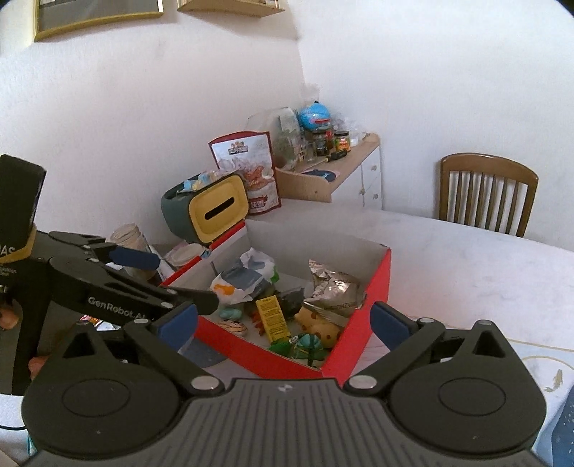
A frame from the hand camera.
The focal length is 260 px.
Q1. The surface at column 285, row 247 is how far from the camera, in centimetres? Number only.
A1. 47.5

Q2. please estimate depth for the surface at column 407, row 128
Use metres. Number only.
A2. 1.021

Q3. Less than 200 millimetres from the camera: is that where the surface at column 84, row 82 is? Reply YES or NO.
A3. NO

